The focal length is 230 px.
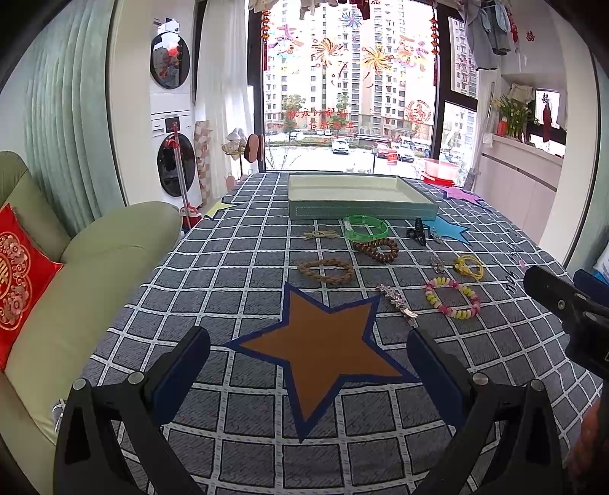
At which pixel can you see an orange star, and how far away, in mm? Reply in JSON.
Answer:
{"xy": [324, 354], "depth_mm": 183}

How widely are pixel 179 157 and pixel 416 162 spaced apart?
2.10 meters

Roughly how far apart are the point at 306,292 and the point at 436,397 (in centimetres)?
18.6

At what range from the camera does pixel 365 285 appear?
10.09 inches

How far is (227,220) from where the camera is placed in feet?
1.31

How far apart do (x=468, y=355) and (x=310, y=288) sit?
0.18 meters

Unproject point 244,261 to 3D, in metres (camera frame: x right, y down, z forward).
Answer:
(-0.080, 0.001, 0.294)

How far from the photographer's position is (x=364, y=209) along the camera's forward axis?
39.0 centimetres

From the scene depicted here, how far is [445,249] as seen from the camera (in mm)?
323

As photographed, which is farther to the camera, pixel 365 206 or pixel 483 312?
pixel 365 206

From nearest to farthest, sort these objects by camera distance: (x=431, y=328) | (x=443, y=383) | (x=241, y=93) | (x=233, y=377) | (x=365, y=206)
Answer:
1. (x=443, y=383)
2. (x=233, y=377)
3. (x=431, y=328)
4. (x=365, y=206)
5. (x=241, y=93)

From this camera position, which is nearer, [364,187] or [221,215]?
[221,215]

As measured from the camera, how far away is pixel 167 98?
1.12m

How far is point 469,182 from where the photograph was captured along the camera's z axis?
5.937ft

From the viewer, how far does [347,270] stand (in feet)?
0.91

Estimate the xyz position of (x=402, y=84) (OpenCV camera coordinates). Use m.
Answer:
(0.897, -1.651, 1.608)

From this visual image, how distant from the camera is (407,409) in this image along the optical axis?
13.6 centimetres

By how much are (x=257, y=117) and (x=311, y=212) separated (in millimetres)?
2011
